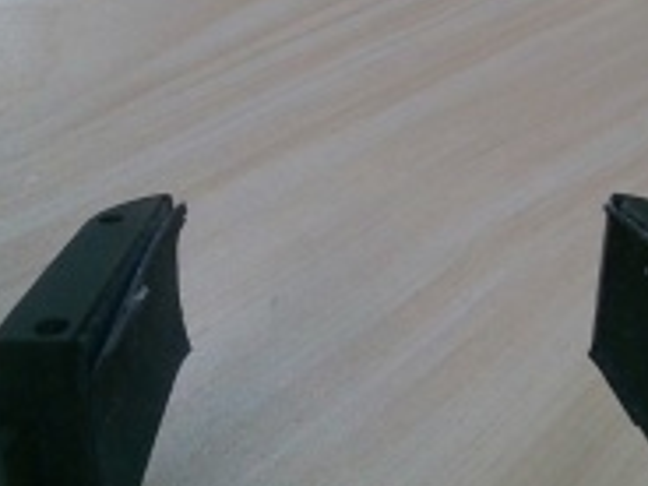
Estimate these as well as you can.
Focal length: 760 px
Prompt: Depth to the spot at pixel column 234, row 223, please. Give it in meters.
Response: Approximately 0.162m.

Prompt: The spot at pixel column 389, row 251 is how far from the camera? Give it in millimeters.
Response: It's roughly 170mm from the lens.

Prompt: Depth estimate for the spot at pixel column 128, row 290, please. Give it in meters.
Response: 0.081m from the camera.

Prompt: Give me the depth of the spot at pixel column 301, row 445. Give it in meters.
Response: About 0.139m from the camera.

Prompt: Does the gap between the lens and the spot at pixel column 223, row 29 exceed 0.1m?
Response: yep

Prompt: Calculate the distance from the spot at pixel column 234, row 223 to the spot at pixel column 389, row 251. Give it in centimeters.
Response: 3.5cm or so.

